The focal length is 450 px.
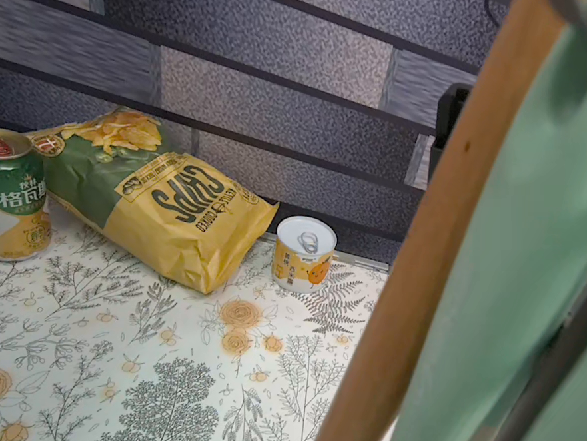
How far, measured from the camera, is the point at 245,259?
25.09 inches

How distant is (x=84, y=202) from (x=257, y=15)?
0.945 ft

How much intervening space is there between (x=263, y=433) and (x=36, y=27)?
0.558m

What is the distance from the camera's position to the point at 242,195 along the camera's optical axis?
0.688 metres

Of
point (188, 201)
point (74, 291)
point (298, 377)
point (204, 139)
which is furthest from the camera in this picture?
point (204, 139)

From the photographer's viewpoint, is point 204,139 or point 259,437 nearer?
point 259,437

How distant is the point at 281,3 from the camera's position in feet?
1.970

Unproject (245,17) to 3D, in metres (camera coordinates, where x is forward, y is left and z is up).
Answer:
(0.619, 0.049, 0.232)

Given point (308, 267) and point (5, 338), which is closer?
point (5, 338)

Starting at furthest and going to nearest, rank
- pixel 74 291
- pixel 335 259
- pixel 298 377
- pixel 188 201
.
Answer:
pixel 335 259 → pixel 188 201 → pixel 74 291 → pixel 298 377

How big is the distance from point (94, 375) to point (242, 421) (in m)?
0.140

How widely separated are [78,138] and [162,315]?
205mm

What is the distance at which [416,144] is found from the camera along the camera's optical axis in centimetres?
64.2

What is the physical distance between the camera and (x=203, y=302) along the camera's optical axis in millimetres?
565

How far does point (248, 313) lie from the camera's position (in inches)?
22.03

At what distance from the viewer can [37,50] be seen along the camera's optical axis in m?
0.713

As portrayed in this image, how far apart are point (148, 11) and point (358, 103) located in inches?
10.68

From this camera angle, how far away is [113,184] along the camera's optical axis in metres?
0.574

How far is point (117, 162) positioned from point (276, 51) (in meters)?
0.228

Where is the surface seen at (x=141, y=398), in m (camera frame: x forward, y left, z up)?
(0.457, 0.132, -0.156)

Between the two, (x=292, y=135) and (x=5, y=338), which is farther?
(x=292, y=135)

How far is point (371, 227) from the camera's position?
724mm

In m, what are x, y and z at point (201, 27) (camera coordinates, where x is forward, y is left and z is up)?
(0.640, 0.102, 0.223)
